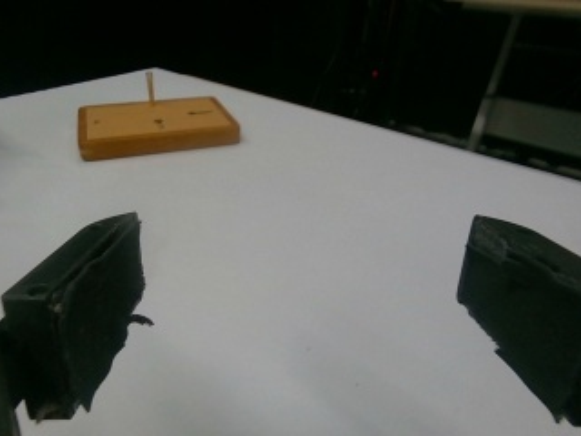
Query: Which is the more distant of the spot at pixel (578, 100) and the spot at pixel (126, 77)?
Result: spot at pixel (578, 100)
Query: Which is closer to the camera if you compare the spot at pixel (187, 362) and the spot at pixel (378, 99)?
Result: spot at pixel (187, 362)
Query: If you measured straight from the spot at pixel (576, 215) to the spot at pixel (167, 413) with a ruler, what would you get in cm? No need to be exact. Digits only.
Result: 38
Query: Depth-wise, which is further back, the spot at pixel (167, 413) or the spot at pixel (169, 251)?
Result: spot at pixel (169, 251)
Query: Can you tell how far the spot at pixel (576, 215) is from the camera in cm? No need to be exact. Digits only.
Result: 37
